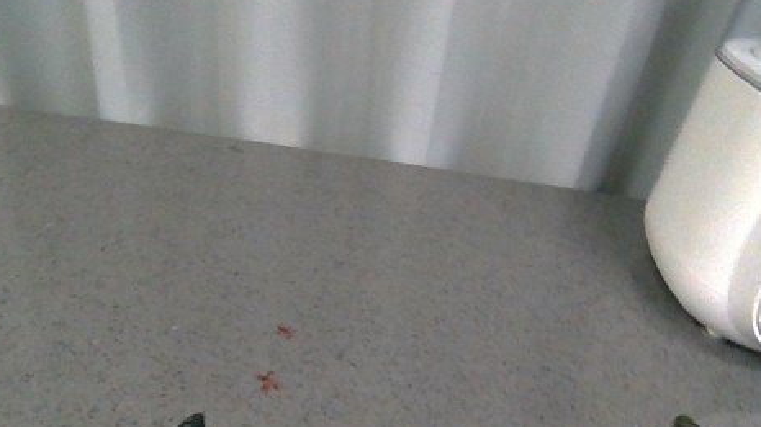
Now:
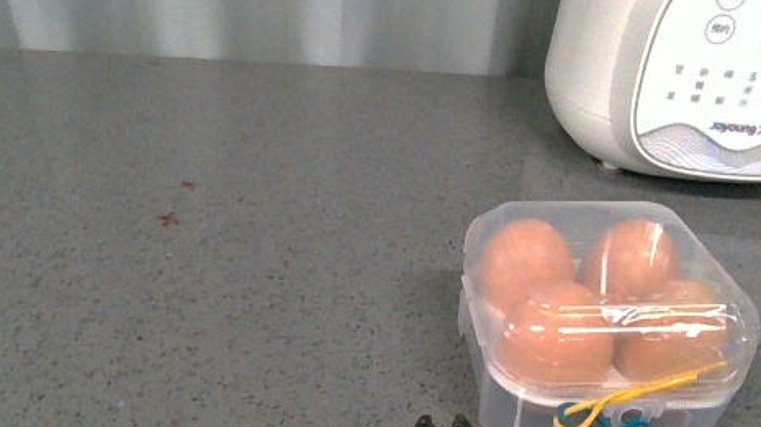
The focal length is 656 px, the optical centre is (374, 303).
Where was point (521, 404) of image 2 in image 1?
out of view
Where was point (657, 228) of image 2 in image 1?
out of view
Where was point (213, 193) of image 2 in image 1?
[310, 345]
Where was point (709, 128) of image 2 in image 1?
out of view
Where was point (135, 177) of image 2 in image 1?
[228, 315]
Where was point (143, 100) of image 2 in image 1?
[228, 201]
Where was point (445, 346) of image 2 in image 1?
out of view
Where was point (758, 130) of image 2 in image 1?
out of view
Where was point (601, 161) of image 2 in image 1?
[705, 326]
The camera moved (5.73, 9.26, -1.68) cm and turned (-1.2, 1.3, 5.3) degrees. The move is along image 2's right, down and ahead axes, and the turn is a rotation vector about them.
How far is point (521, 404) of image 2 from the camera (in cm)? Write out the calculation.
Same point in image 1: out of view, so can't triangulate
Depth by eye ≈ 23.5 cm
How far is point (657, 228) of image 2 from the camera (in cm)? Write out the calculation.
Same point in image 1: out of view, so can't triangulate
Depth by eye ≈ 27.6 cm
